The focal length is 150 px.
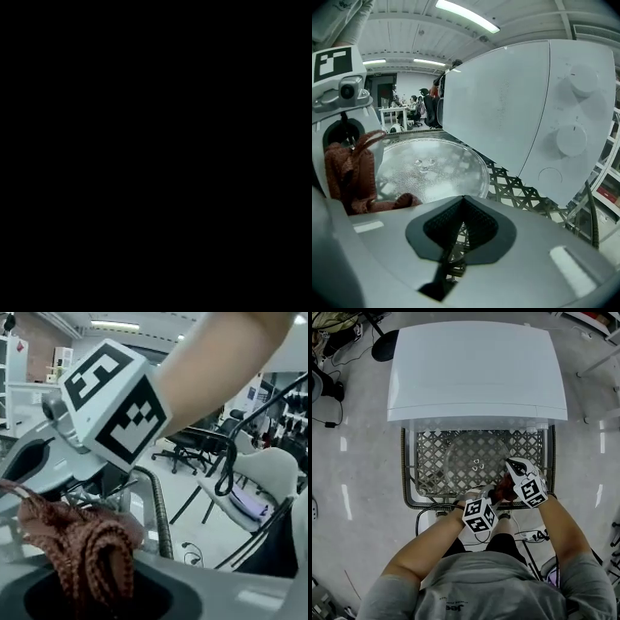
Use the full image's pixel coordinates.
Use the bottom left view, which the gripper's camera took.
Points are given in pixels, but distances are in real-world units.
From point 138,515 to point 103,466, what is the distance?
0.431 feet

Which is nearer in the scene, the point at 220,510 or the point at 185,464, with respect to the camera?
the point at 220,510

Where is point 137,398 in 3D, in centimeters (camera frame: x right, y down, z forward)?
(-0.9, -4.5, 10.0)

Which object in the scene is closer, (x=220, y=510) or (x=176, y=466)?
(x=220, y=510)

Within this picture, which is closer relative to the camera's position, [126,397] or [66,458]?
[126,397]

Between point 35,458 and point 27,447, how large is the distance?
16 millimetres

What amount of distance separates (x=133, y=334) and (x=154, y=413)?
21.262 feet

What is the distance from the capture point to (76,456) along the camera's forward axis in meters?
0.12

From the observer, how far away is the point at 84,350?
14.488 feet

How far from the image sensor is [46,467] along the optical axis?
0.11 meters

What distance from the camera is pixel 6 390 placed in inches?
59.23

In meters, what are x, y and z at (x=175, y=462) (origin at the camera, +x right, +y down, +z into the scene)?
(0.311, -0.060, 2.345)

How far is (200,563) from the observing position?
0.98 m

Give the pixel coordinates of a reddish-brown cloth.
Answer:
(87, 559)

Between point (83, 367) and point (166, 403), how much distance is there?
0.245 feet

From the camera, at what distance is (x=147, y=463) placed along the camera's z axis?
7.469ft

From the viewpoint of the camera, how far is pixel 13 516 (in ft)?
0.33

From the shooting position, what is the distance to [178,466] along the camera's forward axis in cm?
252.2
